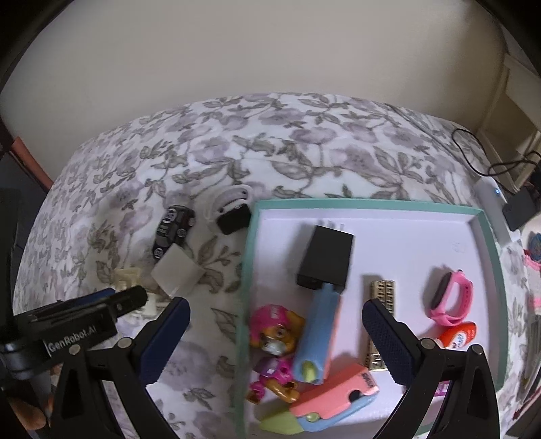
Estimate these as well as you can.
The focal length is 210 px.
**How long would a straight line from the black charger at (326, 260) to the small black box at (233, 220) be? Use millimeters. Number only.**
100

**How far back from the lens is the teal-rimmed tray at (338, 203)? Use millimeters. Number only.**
192

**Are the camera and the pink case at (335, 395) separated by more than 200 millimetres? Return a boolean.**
False

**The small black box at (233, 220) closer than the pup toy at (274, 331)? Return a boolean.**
False

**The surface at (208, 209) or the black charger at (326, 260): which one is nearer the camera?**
black charger at (326, 260)

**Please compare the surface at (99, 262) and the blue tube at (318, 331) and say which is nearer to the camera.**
blue tube at (318, 331)

